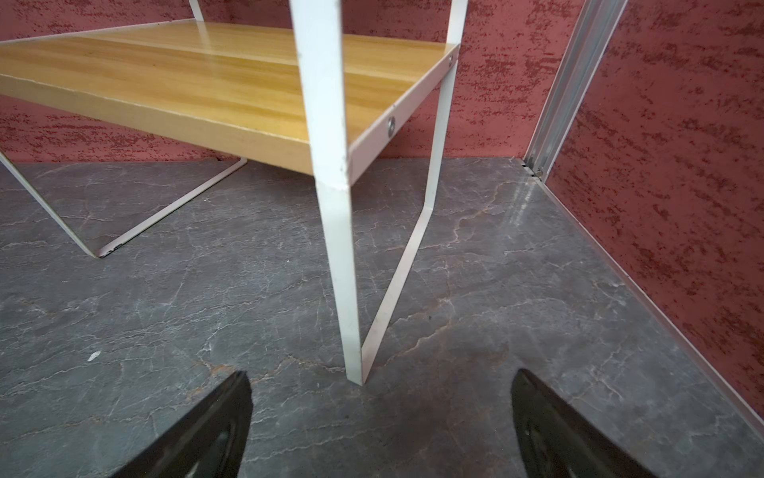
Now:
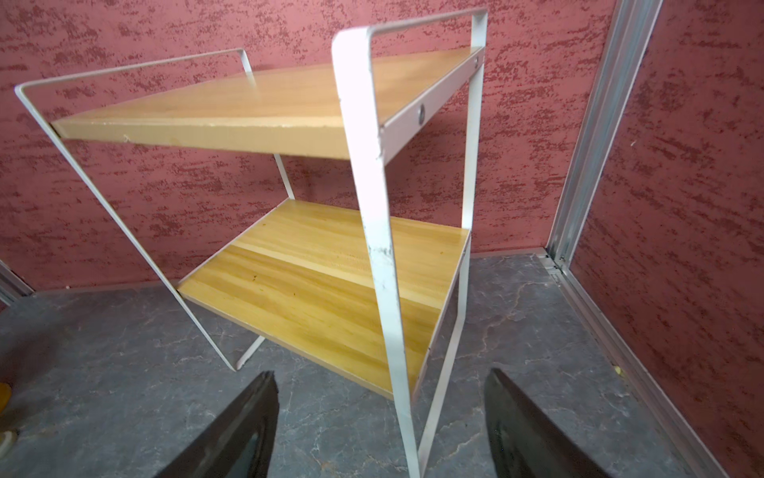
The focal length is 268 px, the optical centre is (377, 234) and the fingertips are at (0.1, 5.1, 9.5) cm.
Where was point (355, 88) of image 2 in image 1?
out of view
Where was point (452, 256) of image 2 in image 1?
[430, 55]
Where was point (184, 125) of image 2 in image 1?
out of view
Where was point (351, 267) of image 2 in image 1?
[272, 54]
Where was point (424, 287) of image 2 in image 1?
[386, 68]
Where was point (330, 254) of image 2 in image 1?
[241, 47]
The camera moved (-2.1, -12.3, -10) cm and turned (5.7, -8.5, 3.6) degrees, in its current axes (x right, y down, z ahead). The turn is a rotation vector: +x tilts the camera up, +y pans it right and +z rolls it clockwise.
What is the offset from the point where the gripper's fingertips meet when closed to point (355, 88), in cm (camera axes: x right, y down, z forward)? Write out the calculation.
Match in image 1: out of view, so can't triangulate
Depth ≈ 8.3 cm
Right of the camera ≈ -0.7 cm
Down from the camera ≈ -4.2 cm
Offset = (right, down, depth) − fingertips = (-0.7, -4.2, 8.3) − (0.1, 5.1, 9.5) = (-0.8, -9.3, -1.2) cm
Between the fingers? no
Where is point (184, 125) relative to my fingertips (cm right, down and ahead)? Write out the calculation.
Match in image 1: out of view, so can't triangulate
Depth ≈ 13.4 cm
Right of the camera ≈ -9.7 cm
Down from the camera ≈ -5.1 cm
Offset = (right, down, depth) − fingertips = (-9.7, -5.1, 13.4) − (0.1, 5.1, 9.5) = (-9.8, -10.2, 3.9) cm
Between the fingers? no
